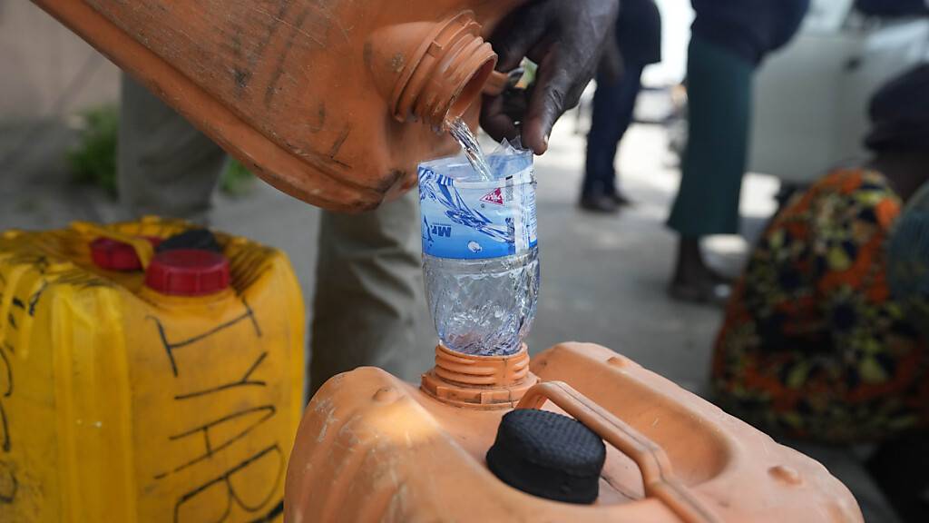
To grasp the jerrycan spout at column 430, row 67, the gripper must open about 6.0 cm.
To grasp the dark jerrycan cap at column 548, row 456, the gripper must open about 5.5 cm.
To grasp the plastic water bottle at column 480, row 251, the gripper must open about 6.8 cm.
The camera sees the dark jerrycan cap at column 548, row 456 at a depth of 65.4 cm.
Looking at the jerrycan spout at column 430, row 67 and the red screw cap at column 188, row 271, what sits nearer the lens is the jerrycan spout.
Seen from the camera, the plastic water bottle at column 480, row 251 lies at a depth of 75.0 cm.
